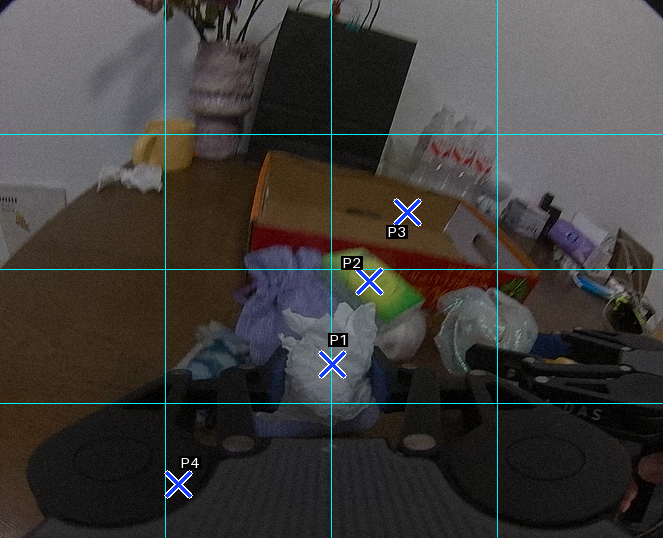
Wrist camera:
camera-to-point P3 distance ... 19 inches
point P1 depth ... 5 inches
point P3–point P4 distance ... 20 inches
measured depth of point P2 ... 8 inches
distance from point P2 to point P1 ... 4 inches
